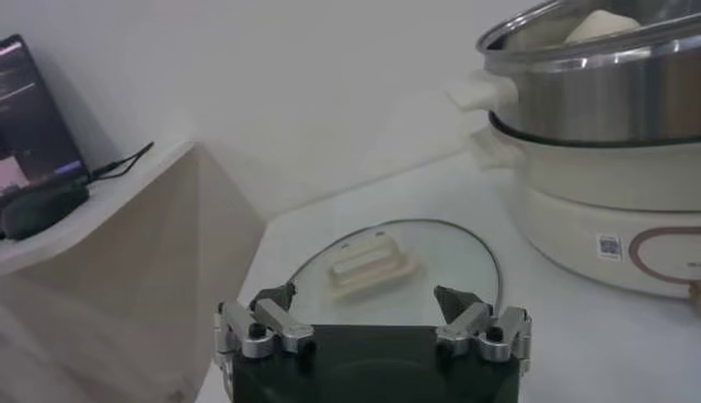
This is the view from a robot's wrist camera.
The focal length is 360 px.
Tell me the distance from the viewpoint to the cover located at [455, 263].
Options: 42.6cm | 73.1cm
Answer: 42.6cm
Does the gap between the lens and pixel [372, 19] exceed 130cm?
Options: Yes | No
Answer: No
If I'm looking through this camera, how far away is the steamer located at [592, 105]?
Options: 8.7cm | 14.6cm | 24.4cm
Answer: 24.4cm
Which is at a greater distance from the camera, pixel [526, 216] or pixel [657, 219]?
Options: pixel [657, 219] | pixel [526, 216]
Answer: pixel [526, 216]
